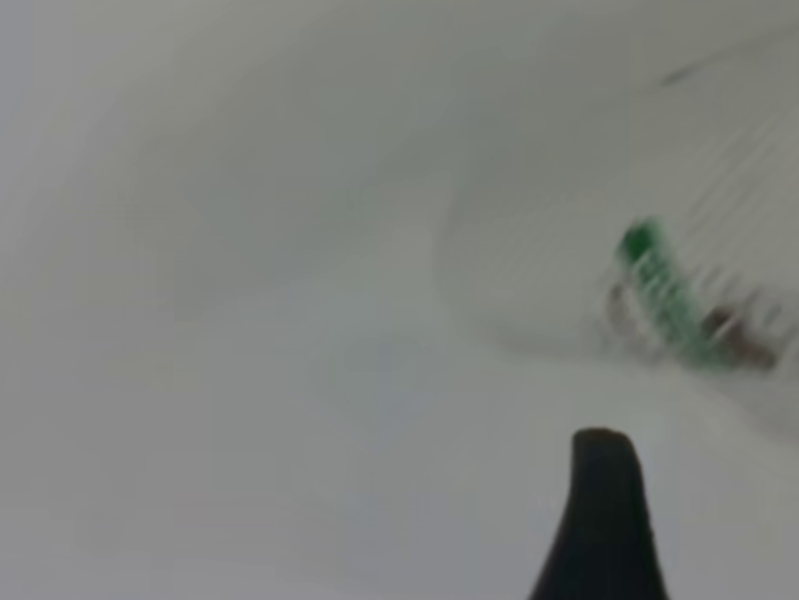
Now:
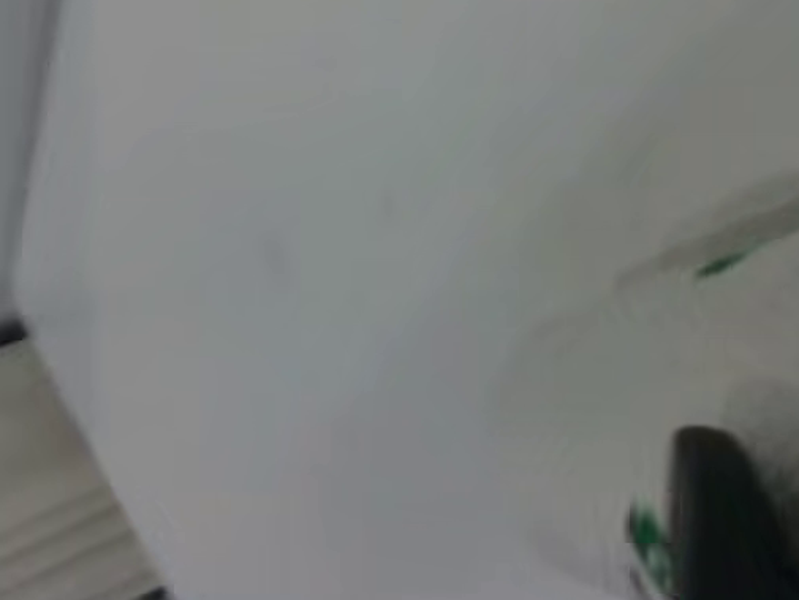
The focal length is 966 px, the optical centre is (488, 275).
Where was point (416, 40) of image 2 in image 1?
out of view
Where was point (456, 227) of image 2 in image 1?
[368, 99]
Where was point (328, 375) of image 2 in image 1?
[168, 239]
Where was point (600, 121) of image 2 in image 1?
[534, 21]
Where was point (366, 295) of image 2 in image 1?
[243, 159]
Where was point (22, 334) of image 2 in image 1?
out of view
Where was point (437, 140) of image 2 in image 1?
[370, 21]
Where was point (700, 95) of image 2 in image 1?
[623, 10]
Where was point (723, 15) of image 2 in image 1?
out of view
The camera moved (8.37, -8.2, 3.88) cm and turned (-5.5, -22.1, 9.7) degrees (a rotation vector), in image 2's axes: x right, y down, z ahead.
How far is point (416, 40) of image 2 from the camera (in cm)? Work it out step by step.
Same point in image 1: out of view, so can't triangulate
Depth by eye ≈ 27.1 cm
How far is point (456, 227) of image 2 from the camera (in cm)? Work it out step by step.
Same point in image 1: (368, 99)
Lens distortion: small
Without the rotation = (368, 99) rotated by (5.5, 22.1, -9.7) degrees = (709, -13)
Parallax in x = 709 − 456 = 253 px
Pixels from centre = 709 − 488 = 221 px
Depth = (focal length × move right − pixels from centre × move ahead) ÷ parallax = (966 × 8.37 − 221 × 3.88) ÷ 253 = (8085.42 − 857.48) ÷ 253 = 7227.94 ÷ 253 = 28.6 cm
